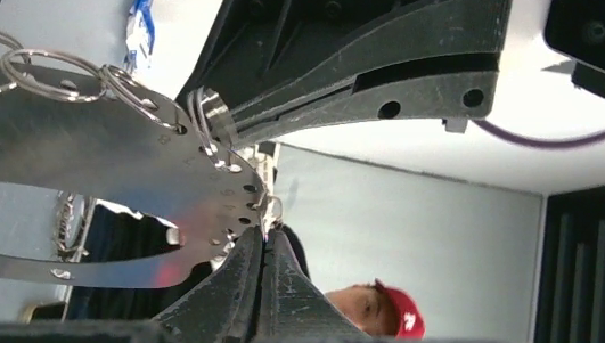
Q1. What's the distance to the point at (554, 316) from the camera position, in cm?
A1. 268.7 centimetres.

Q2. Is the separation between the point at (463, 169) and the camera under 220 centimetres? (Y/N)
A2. N.

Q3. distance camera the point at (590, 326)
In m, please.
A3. 2.467 metres.

